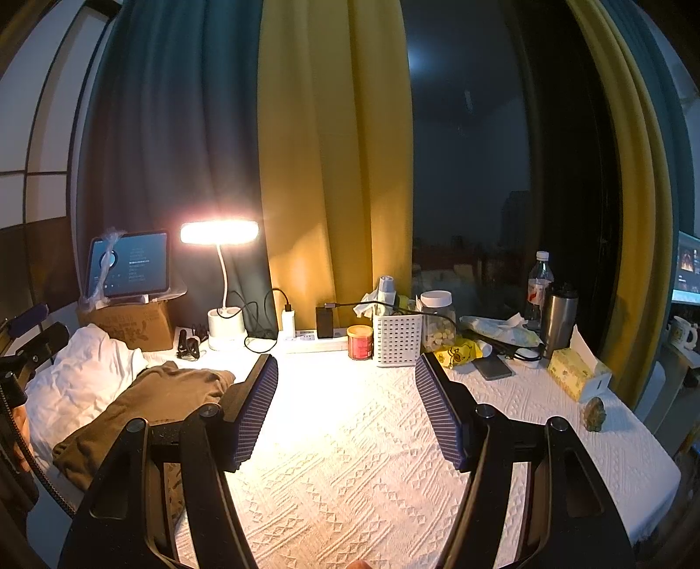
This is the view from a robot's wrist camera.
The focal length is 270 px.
point column 279, row 185 ↔ the bench near column 372, row 460 distance: 53.4 centimeters.
distance from the lit lamp near column 225, row 326 to the olive-brown garment near column 145, row 407: 31.4 centimeters.
distance from point column 474, row 194 to point column 132, row 185: 104.3 centimeters.
which nearer the lit lamp near column 225, row 326 or the olive-brown garment near column 145, row 407: The olive-brown garment.
